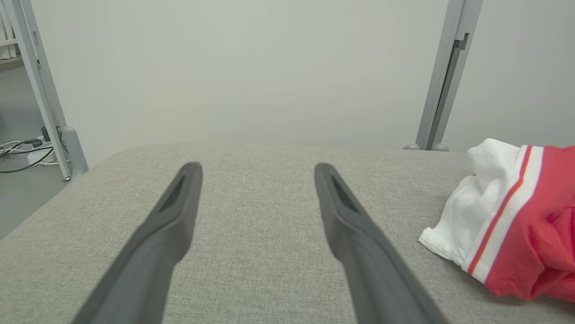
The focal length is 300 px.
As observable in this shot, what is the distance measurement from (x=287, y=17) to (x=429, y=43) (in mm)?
308

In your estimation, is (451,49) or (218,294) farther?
(451,49)

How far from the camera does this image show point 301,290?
0.749 ft

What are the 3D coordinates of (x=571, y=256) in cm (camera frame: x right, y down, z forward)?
(18.6, 6.2, 19.9)

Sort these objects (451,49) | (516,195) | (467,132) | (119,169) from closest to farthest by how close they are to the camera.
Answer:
(516,195) → (119,169) → (451,49) → (467,132)

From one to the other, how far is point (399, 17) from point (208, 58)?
432 mm

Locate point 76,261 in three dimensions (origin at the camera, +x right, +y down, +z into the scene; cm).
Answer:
(-18.7, 8.9, 24.6)

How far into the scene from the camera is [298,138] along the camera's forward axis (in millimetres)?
764

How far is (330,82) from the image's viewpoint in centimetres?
69.0

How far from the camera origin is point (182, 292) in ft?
0.732

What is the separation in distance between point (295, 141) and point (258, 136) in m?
0.097

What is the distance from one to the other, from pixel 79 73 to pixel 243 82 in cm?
45.0

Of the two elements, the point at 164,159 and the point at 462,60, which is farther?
the point at 462,60

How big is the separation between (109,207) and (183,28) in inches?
19.65

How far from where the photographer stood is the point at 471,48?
0.642 meters

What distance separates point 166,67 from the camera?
2.310 ft

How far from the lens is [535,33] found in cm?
61.6

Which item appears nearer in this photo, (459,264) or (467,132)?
(459,264)

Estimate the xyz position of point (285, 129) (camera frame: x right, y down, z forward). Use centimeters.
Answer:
(-0.7, -8.2, 75.9)

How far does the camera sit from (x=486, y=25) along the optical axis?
0.617 meters

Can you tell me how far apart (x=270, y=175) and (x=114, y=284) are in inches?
12.50

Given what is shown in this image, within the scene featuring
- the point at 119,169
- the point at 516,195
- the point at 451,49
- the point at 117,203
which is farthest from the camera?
the point at 451,49

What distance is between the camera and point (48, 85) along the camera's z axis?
76.5 centimetres
